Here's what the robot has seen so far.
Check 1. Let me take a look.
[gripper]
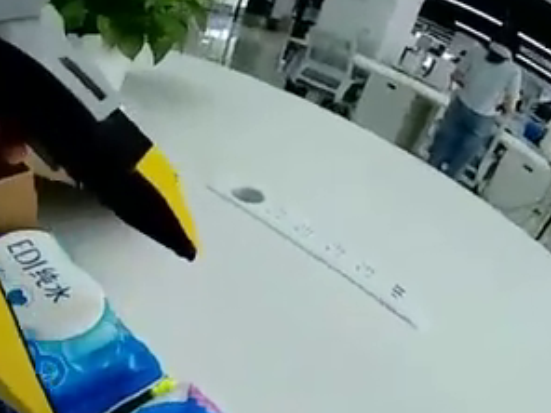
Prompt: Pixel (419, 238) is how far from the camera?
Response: 21.4 inches

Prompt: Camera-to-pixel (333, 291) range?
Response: 14.9 inches

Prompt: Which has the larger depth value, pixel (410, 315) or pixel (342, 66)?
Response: Pixel (342, 66)

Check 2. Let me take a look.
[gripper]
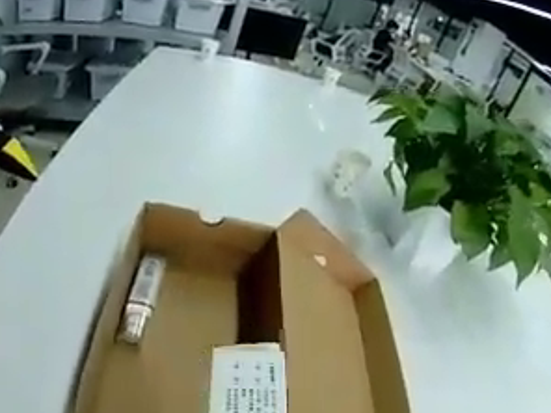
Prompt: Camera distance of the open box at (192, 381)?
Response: 13.7 inches

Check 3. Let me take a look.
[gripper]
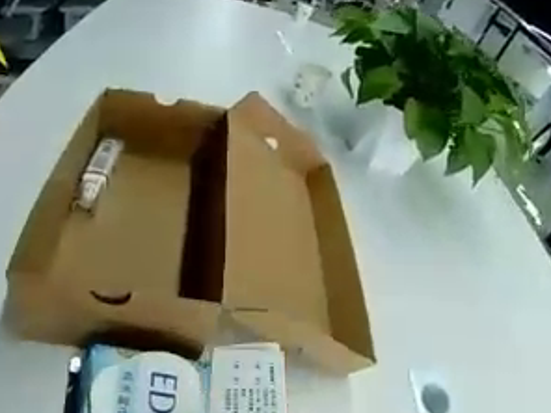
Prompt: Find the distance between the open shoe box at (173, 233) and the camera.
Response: 16.2 inches

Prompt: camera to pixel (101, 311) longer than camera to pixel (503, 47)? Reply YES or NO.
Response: NO

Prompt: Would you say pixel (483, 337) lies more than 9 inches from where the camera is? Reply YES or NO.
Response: YES

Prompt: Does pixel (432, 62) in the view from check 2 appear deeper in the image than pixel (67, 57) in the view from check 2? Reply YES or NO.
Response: YES

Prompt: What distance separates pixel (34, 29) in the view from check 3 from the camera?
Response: 75.6 inches

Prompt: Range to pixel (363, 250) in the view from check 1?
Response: 18.3 inches

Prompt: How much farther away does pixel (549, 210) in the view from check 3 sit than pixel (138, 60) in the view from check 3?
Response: 108.7 inches

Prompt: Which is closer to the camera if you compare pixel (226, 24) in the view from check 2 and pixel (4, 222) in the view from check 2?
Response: Pixel (4, 222) in the view from check 2

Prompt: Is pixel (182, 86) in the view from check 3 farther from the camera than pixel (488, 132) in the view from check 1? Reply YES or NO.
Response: NO

